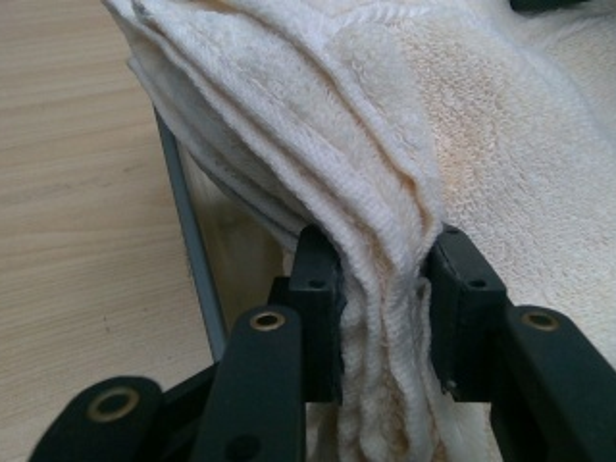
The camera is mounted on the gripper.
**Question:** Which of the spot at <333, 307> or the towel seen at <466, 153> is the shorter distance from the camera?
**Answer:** Looks like the spot at <333, 307>.

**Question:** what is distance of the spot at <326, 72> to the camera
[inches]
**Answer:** Around 3.6 inches.

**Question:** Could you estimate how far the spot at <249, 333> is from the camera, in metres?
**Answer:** Depth: 0.068 metres.

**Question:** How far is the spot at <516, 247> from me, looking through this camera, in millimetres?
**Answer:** 109 millimetres or so.

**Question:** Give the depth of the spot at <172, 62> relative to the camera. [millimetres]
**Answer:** The spot at <172, 62> sits about 89 millimetres away.

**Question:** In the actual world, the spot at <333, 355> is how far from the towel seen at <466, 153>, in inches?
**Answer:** 2.6 inches

